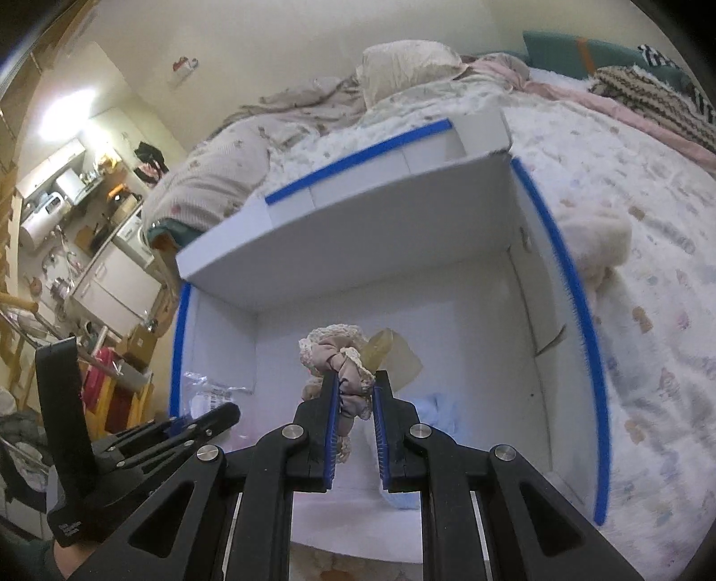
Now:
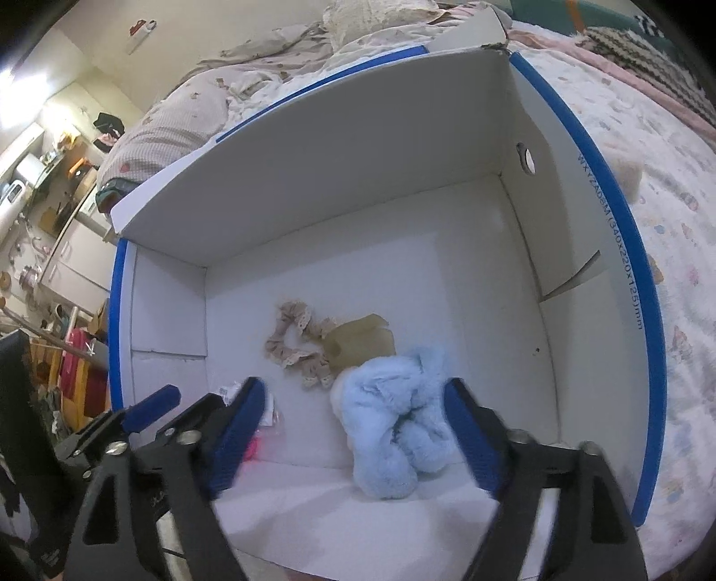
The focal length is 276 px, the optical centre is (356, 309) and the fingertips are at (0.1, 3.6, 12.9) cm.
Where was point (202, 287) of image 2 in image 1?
[253, 332]
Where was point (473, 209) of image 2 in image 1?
[485, 280]
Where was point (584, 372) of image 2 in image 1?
[563, 412]
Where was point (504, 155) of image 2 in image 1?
[510, 235]
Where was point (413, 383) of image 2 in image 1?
[430, 419]
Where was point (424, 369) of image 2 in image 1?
[439, 409]
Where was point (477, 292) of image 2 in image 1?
[484, 350]
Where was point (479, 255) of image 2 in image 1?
[487, 319]
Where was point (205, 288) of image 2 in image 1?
[256, 334]
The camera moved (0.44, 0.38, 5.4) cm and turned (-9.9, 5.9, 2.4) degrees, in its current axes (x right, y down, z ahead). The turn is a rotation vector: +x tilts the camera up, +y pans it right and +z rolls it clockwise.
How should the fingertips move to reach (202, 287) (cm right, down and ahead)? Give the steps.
Match in image 1: (253, 332)
Lens distortion: too large to triangulate
Estimated depth ≈ 28.7 cm
Right of the camera ≈ -18.1 cm
Down from the camera ≈ -2.6 cm
From the fingertips = (right, down, depth) − fingertips = (-18.1, -2.6, 28.7) − (0.1, 3.6, 12.9) = (-18.2, -6.2, 15.8) cm
Is that point where the fingertips would close? no
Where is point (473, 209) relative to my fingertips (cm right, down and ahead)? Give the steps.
Match in image 1: (485, 280)
Lens distortion: large, but it mostly cancels out here
With the camera's turn undone = (485, 280) rotated by (9.9, -5.9, -2.4) degrees = (453, 228)
Disparity in x = 453 − 473 = -20 px
Pixels from centre = 453 − 356 = 97 px
Depth = (focal length × move right − pixels from centre × move ahead) / disparity = (276 × 0.44 − 97 × 5.4) / (-20) = (121.44 − 523.8) / (-20) = -402.36 / (-20) = 20.1 cm
Right of the camera ≈ 9.6 cm
Down from the camera ≈ -8.3 cm
From the fingertips = (right, down, depth) − fingertips = (9.6, -8.3, 20.1) − (0.1, 3.6, 12.9) = (9.5, -11.9, 7.2) cm
Is that point where the fingertips would close? no
